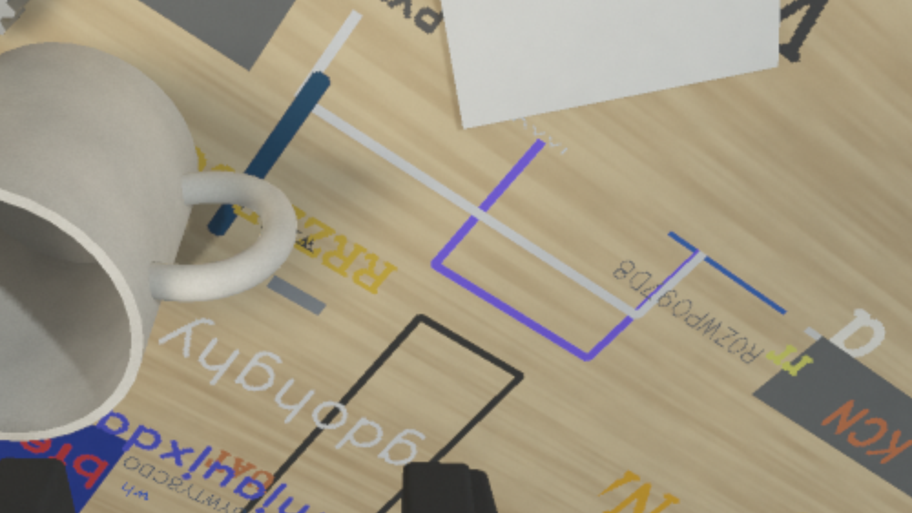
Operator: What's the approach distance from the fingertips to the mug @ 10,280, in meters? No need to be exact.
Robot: 0.18 meters
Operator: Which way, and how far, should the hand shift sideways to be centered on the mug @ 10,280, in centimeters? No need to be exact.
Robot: Left: 10 centimeters
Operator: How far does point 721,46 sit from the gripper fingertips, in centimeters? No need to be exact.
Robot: 24 centimeters
